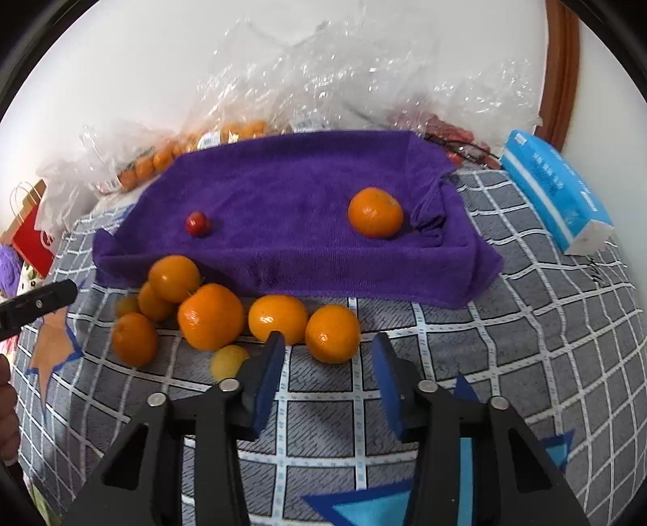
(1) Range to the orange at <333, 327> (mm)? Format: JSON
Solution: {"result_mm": 131}
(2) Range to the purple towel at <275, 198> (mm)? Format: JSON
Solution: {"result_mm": 241}
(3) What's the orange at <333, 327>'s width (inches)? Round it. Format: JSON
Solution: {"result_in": 1}
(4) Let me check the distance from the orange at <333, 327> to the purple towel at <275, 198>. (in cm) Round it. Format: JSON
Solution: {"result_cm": 16}
